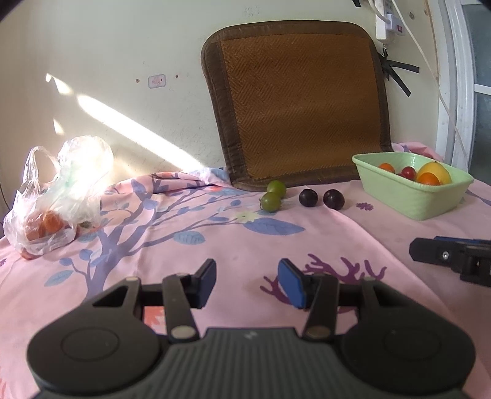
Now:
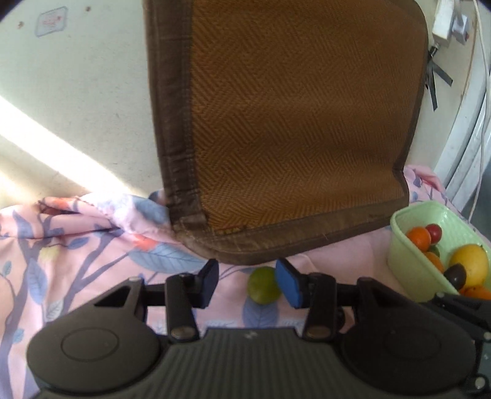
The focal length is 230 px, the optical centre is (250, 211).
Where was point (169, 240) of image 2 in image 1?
[229, 186]
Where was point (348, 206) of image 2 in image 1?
[339, 166]
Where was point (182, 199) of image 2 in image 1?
[237, 170]
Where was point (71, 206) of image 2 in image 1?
[173, 175]
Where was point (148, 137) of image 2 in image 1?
[216, 139]
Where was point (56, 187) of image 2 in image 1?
[162, 168]
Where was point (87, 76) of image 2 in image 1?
[181, 109]
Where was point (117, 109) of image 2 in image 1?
[199, 125]
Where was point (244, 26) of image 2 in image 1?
[253, 77]
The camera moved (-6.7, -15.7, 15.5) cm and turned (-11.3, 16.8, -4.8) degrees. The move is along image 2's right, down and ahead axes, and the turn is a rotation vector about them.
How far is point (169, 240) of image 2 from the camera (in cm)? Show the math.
Same point in image 1: (229, 186)
Lens distortion: small
Corrected for the turn = (229, 186) rotated by (11.3, -16.8, 4.8) degrees = (159, 129)
Parallax in y = 129 - 240 = -111 px
Pixels from centre = 129 - 211 = -82 px
Depth = (focal length × move down - pixels from centre × move ahead) / parallax = (230 × (-15.7) - (-82) × 15.5) / (-111) = (-3611 - (-1271)) / (-111) = -2340 / (-111) = 21.1 cm
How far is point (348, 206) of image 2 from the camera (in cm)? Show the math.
Same point in image 1: (339, 166)
Lens distortion: too large to triangulate
Depth ≈ 27.8 cm
